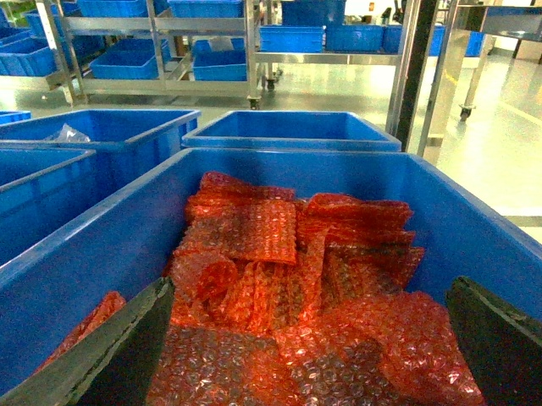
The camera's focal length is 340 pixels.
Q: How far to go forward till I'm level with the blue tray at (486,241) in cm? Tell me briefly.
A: 16.3 cm in the pointing direction.
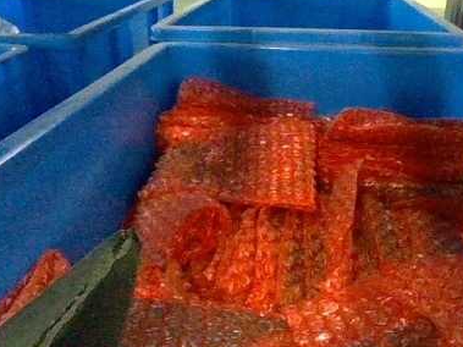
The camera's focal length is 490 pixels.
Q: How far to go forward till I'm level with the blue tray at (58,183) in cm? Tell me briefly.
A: 16.6 cm in the pointing direction.
